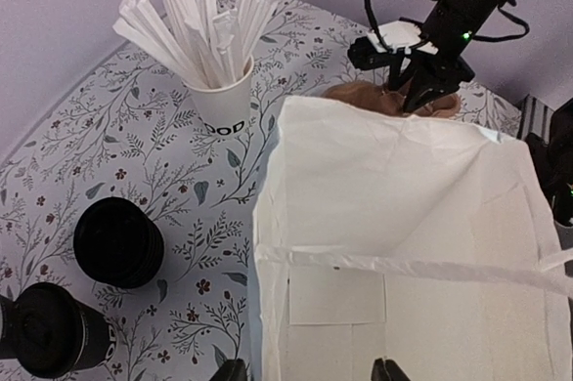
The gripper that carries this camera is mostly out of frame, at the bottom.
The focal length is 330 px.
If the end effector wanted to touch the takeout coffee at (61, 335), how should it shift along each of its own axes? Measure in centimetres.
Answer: 20.7 cm left, then 10.1 cm down, then 8.1 cm forward
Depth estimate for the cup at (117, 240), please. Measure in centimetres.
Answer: Approximately 31.2 cm
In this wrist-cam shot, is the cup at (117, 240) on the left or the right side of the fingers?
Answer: Left
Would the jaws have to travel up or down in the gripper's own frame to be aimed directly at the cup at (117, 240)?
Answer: Down
